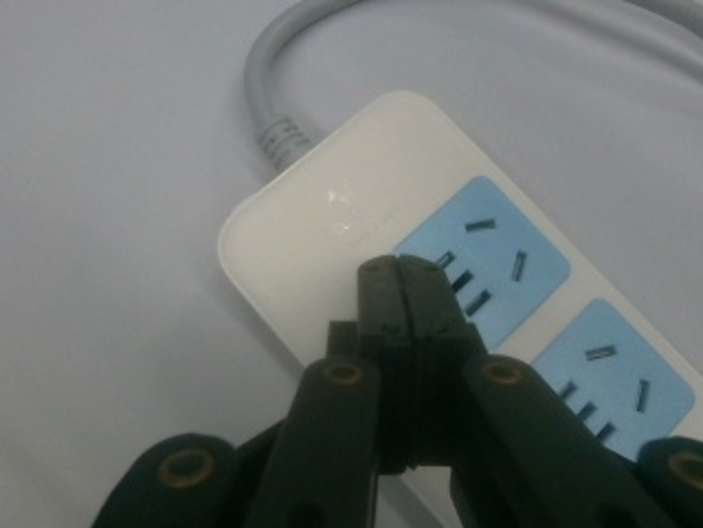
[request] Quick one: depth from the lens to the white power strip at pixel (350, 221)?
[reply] ~117mm
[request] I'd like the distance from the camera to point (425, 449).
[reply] ~81mm
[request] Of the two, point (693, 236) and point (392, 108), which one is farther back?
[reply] point (693, 236)
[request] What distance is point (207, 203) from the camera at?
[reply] ~145mm
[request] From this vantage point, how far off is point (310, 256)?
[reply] ~115mm
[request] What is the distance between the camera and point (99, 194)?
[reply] ~143mm
